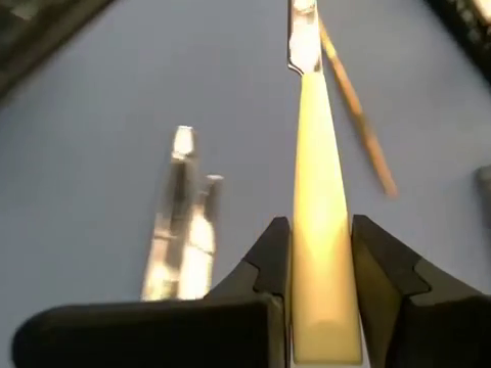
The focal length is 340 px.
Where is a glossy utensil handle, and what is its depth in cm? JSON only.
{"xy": [324, 305], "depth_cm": 8.7}
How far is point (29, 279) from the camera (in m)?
0.163
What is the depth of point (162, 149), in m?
0.211
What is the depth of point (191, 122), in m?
0.225
